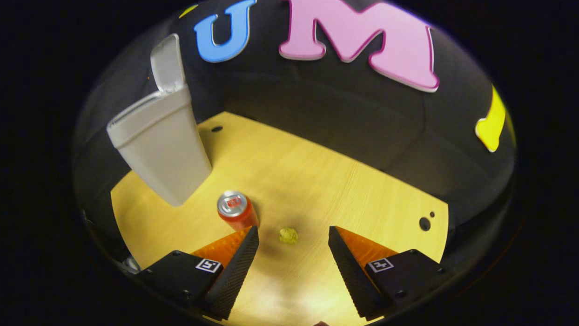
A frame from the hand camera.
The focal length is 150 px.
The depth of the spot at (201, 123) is 577 mm.
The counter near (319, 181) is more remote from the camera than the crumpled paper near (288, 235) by 115 mm.
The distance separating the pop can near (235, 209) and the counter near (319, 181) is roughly 216 mm.
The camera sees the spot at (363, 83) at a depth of 249 mm.
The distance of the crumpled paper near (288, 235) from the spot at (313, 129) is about 333 mm.
